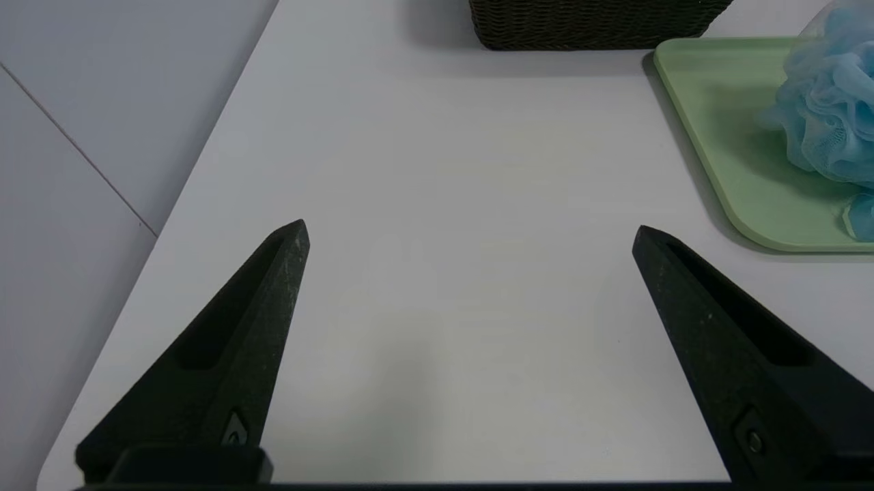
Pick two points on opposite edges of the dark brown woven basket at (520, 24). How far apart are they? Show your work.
Actual size ≈ 23.5 cm
Edges: (474, 25), (709, 25)
Size in the image = 709 − 474 = 235 px
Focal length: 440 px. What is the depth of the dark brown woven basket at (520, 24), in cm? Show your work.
Distance = focal length × actual size / size in the image = 440 × 23.5 / 235 = 44.0 cm
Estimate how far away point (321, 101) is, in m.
0.43
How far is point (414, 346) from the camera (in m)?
0.28
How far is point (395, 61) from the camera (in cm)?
46.8
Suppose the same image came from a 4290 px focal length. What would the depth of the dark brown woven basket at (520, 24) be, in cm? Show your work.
Distance = focal length × actual size / size in the image = 4290 × 23.5 / 235 = 429.0 cm
